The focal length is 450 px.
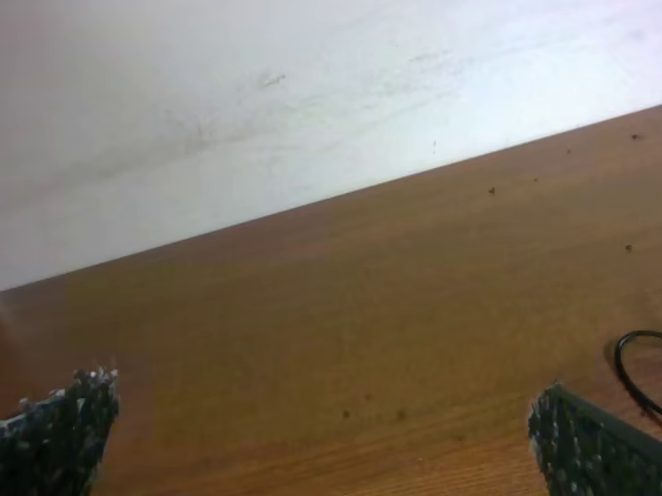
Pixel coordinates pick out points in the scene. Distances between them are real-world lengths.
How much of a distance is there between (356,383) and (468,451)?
0.310 ft

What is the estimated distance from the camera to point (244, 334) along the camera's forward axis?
0.419 metres

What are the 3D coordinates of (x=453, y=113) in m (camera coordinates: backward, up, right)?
(-0.588, 0.177, 0.160)

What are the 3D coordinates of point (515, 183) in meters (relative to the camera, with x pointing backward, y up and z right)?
(-0.522, 0.075, 0.215)

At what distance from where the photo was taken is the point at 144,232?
64.9 centimetres

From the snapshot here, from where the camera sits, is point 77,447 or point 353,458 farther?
point 353,458

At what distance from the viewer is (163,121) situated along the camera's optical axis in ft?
1.888

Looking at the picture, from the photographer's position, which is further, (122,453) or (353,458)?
(122,453)

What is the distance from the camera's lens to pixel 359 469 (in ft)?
0.890

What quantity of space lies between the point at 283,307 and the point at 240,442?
15.0 cm

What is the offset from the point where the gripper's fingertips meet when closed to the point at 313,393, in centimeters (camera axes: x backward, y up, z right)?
(-23.8, -7.4, -1.2)

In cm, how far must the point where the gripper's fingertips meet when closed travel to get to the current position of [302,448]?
22.3

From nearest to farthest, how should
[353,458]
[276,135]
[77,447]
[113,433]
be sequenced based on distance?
1. [77,447]
2. [353,458]
3. [113,433]
4. [276,135]

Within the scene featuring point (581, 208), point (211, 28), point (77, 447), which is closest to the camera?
point (77, 447)

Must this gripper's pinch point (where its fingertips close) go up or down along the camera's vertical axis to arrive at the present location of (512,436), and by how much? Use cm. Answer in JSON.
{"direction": "down", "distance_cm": 7.7}

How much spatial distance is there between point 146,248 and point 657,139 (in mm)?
682

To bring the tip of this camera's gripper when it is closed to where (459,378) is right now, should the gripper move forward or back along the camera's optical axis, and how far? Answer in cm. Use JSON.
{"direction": "forward", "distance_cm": 21.3}

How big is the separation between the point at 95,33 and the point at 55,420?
0.576 meters

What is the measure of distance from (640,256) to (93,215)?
0.652 metres

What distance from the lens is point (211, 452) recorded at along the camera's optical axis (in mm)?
312

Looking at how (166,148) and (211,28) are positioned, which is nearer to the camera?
(211,28)

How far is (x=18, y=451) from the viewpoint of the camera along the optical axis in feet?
0.220

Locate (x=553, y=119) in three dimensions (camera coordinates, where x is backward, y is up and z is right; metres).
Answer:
(-0.598, 0.173, 0.299)

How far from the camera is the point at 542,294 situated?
14.00 inches

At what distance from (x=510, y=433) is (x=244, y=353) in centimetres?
22.6

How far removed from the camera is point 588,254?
0.381 metres

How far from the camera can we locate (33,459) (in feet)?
0.231
